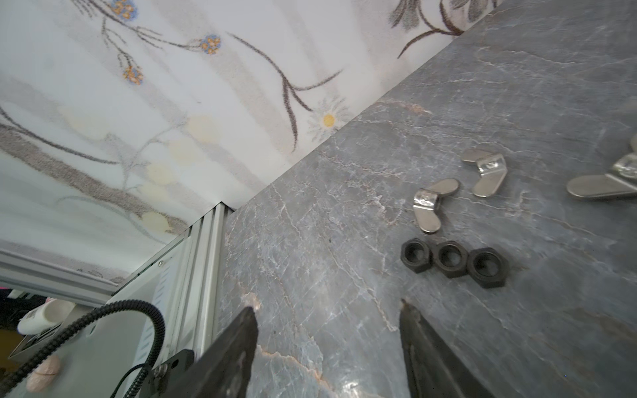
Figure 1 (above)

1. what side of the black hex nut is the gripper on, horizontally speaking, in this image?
Left
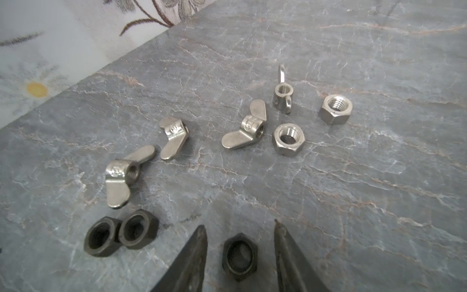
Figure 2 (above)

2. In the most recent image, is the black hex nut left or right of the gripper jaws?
Left
